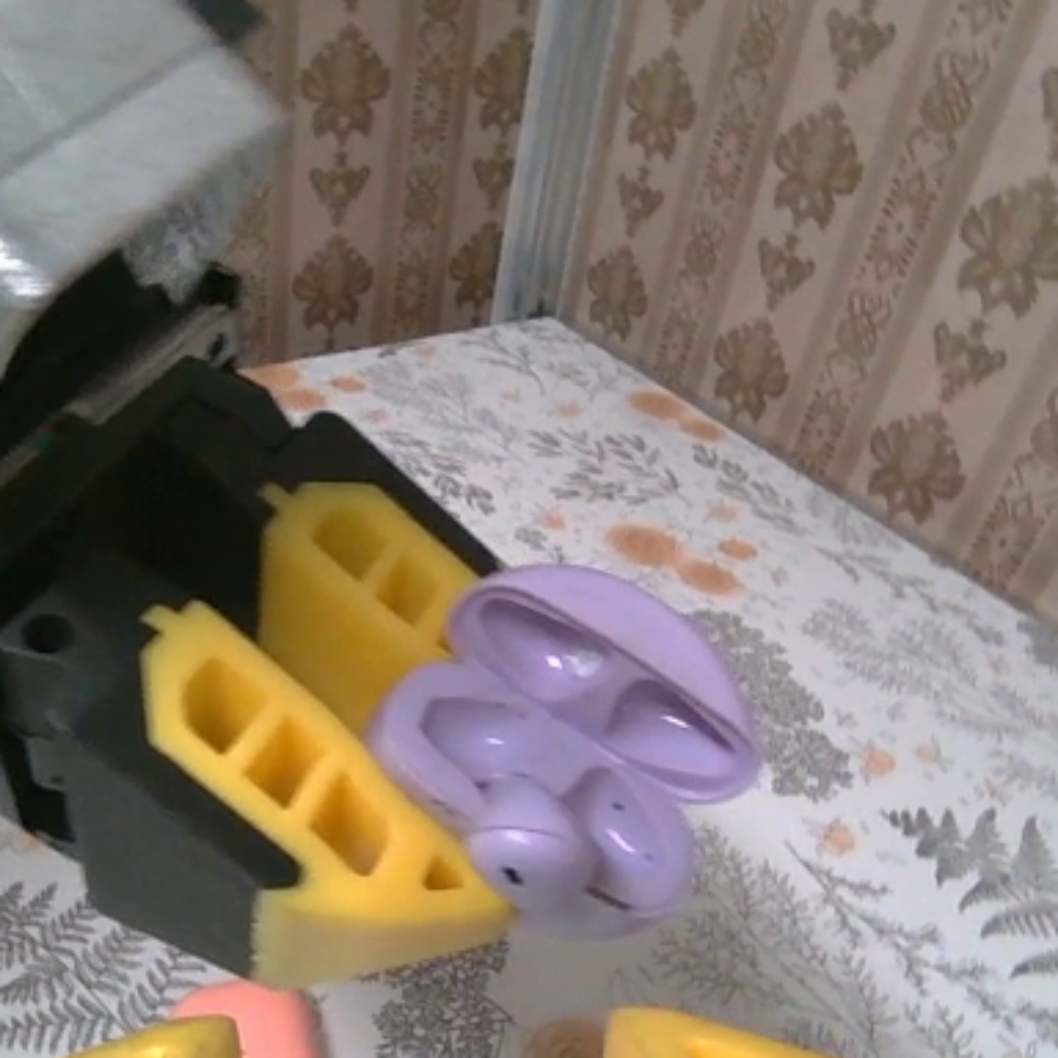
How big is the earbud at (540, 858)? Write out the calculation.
True size ≈ 1.7 cm
Edge pixels: (486, 796), (575, 898)
Size in the image = √((575 − 486)² + (898 − 796)²) = 135 px
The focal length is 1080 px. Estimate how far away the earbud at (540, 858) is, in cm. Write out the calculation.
Depth = focal length × true size ÷ size in the image = 1080 × 1.7 ÷ 135 = 13.6 cm
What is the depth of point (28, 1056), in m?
0.336
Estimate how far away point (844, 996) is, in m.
0.385
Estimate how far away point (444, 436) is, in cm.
67.4
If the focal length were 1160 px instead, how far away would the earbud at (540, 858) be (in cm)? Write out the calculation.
Depth = focal length × true size ÷ size in the image = 1160 × 1.7 ÷ 135 = 14.6 cm
